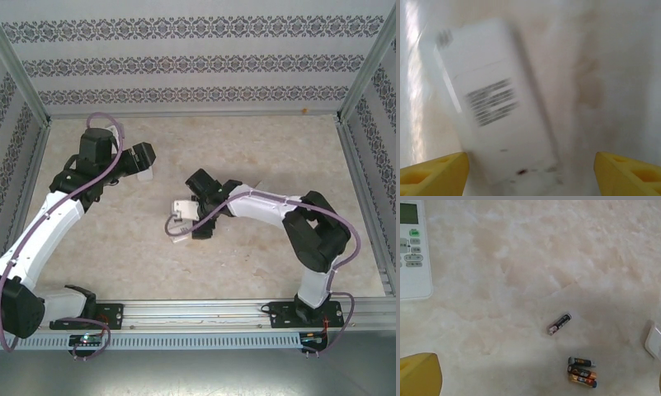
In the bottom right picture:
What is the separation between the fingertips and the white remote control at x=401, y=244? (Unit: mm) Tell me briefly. Distance is 280 mm.
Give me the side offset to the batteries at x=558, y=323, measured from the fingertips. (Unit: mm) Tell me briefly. 11 mm right.
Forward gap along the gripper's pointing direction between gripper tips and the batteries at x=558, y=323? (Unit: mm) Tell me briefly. It's 254 mm.
